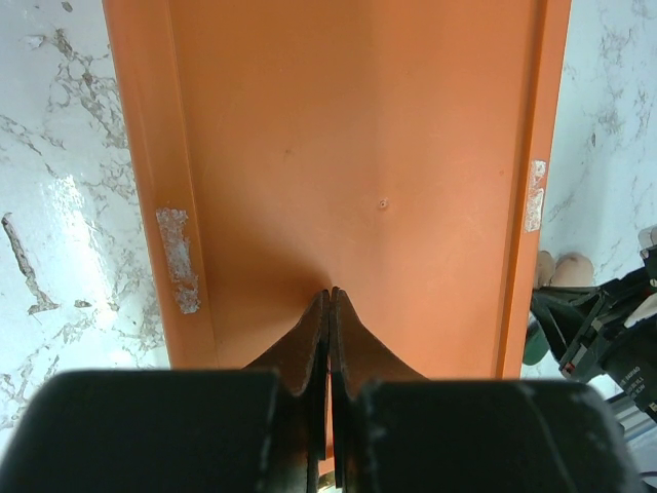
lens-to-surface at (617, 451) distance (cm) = 3.1
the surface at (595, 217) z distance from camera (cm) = 42.8
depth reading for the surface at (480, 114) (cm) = 15.7
